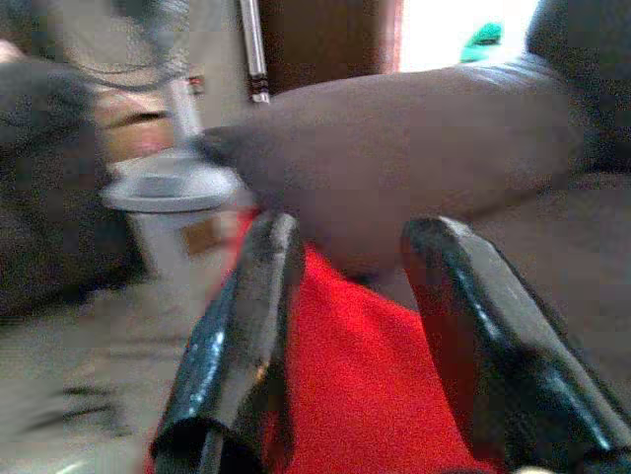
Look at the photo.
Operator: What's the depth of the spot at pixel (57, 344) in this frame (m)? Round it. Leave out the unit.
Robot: 0.95
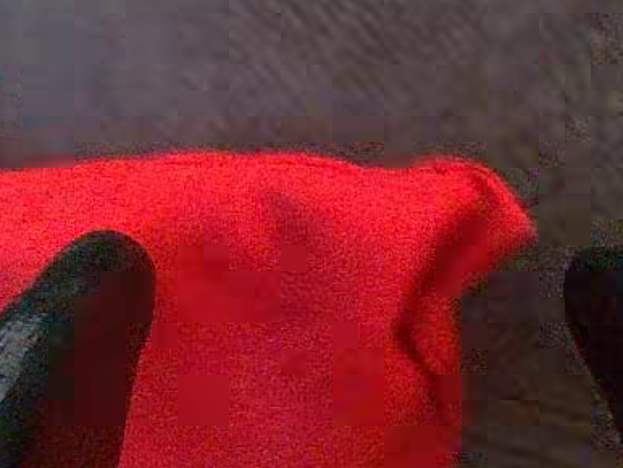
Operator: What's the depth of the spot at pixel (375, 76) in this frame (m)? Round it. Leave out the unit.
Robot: 0.13
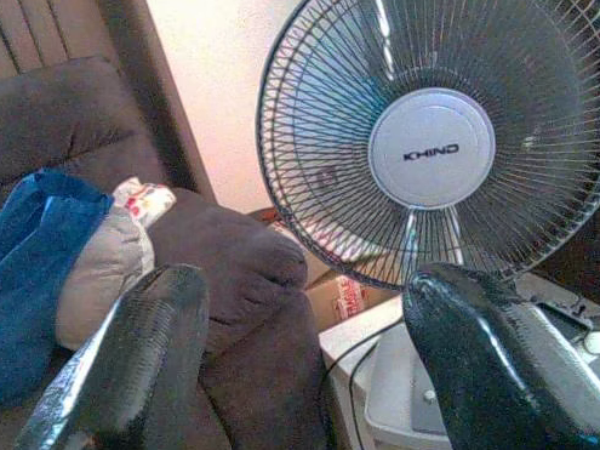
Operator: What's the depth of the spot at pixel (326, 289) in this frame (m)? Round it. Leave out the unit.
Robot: 0.95
